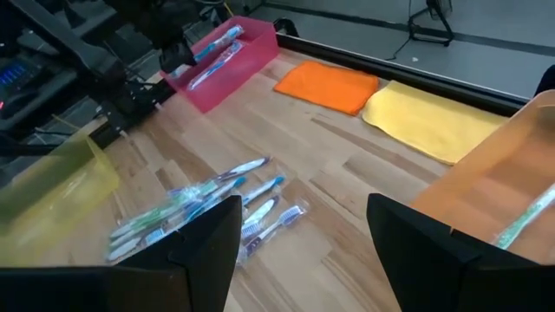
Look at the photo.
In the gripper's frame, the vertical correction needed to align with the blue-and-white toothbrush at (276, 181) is 5.2 inches down.
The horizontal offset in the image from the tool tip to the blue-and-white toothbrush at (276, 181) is 0.8 inches to the left.
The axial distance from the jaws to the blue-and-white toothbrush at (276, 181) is 11.6 inches.
